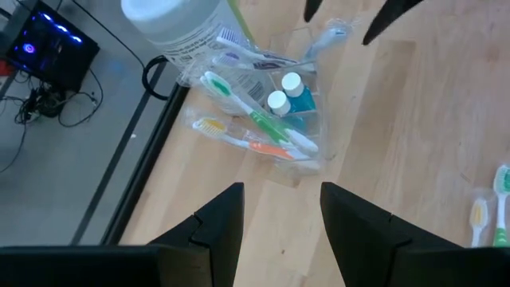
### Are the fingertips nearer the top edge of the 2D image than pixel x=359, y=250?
yes

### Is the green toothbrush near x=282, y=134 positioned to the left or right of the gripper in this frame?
right

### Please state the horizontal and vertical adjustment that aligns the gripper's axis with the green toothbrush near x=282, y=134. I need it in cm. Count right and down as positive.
1.8, 3.4

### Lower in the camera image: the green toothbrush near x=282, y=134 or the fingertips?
the fingertips

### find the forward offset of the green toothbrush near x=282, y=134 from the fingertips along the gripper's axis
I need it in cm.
18.8

